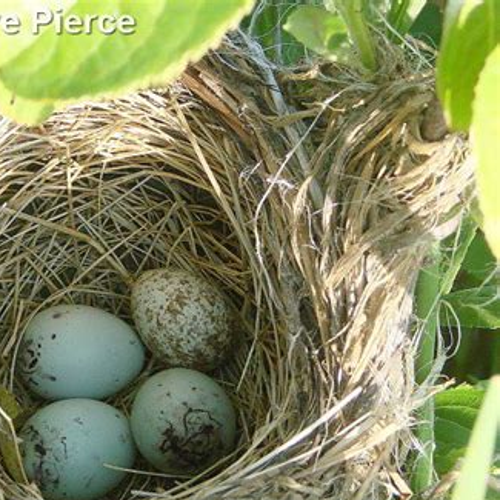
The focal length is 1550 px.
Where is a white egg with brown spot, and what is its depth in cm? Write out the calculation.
Location: (79, 353)
Edge pixels: (19, 353), (143, 353)
Span in pixels = 143 - 19 = 124 px
True span ≈ 2.7 cm
Distance = focal length * true span / span in pixels = 1550 * 2.7 / 124 = 33.8 cm
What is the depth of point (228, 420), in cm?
32.6
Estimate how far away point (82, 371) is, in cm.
33.2
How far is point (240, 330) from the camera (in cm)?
33.9
